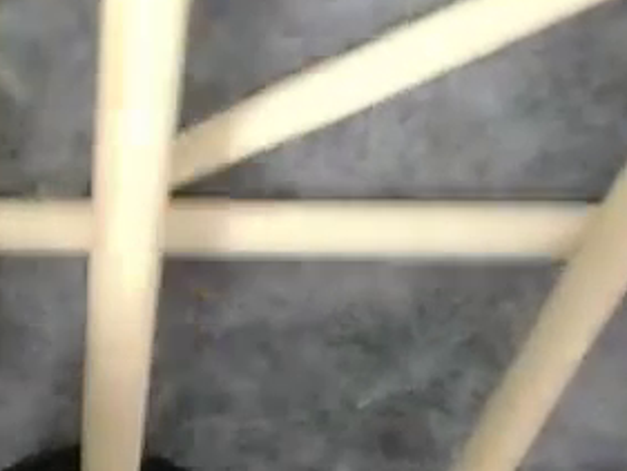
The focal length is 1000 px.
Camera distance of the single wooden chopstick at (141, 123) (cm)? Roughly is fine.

10cm

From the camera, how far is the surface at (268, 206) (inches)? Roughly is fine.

4in

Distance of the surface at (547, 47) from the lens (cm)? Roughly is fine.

11cm

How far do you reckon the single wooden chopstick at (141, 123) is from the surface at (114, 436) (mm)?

36mm

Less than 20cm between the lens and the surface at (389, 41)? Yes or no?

yes

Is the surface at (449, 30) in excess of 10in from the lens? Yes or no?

no

